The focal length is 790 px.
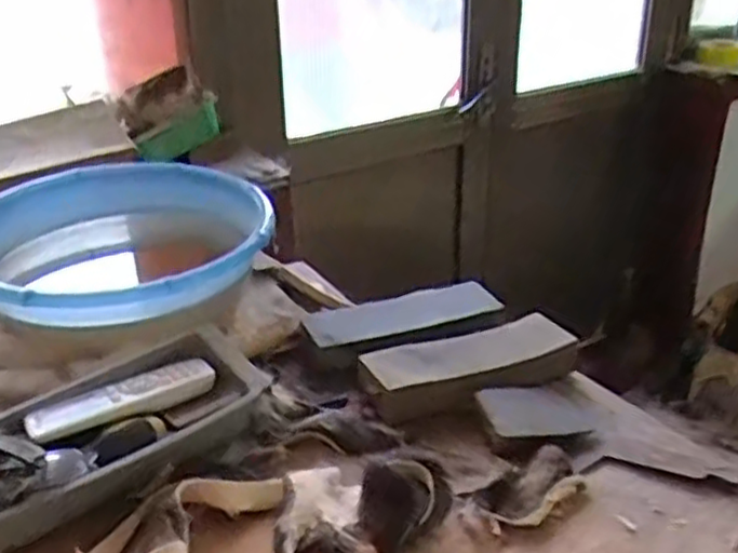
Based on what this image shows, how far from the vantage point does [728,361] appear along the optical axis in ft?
7.708

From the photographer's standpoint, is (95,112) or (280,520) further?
(95,112)

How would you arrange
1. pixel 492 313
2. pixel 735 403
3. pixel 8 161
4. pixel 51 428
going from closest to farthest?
pixel 51 428 → pixel 492 313 → pixel 8 161 → pixel 735 403

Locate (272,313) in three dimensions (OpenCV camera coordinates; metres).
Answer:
(-0.113, 0.044, 0.926)

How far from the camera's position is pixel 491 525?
25.10 inches

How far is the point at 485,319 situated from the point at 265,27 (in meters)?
0.774

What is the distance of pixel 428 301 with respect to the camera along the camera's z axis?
0.946 metres

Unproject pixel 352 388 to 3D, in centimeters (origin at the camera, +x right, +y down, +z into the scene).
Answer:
(-1.6, 11.2, 78.9)

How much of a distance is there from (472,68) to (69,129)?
2.632 ft

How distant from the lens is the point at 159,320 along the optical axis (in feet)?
2.615

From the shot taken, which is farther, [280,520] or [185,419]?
[185,419]

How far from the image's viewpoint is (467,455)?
0.721 m

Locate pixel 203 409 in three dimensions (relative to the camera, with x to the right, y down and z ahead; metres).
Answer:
(-0.146, 0.118, 0.694)

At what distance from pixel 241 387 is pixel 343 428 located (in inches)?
4.21

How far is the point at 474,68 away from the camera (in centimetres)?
160.2

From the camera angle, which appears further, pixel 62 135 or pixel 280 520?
pixel 62 135

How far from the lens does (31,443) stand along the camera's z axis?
0.639m

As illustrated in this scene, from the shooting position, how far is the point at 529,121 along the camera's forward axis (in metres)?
1.779

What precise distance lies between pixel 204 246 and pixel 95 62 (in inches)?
20.27

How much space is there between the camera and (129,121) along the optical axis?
4.148 feet

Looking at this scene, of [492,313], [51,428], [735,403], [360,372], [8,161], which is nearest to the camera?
[51,428]

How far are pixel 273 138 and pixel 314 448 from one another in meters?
0.901

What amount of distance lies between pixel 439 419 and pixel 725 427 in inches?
75.60
